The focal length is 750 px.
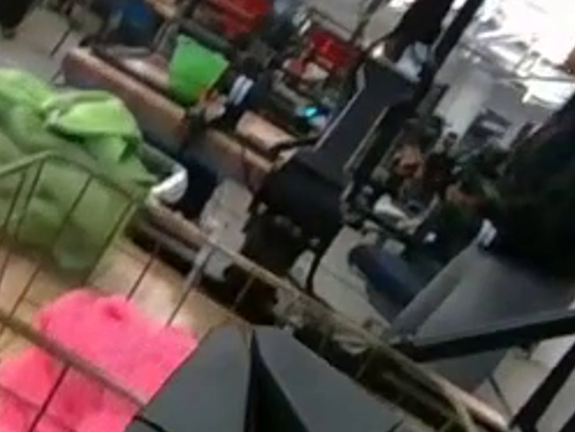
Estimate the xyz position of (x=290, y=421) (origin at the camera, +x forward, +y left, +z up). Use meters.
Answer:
(0.079, 0.000, -0.022)

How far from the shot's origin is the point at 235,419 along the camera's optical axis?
0.244 ft

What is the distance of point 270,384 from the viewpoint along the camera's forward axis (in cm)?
8.6

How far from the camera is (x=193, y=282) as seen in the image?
73.2 centimetres

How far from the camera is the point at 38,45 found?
16.865 ft

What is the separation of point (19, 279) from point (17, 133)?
11.6 centimetres

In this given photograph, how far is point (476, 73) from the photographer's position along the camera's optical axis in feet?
15.693

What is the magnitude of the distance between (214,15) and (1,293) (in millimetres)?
2998

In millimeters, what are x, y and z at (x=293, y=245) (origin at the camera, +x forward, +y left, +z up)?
(772, -3, -30)

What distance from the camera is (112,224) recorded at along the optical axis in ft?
1.897

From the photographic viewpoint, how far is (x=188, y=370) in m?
0.087

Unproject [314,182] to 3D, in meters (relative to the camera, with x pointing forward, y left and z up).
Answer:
(0.757, -0.023, 0.033)

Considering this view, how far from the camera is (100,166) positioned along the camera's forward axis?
583mm

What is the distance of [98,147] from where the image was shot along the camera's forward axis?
1.917 feet

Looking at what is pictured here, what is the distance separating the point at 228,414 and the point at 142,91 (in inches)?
70.53
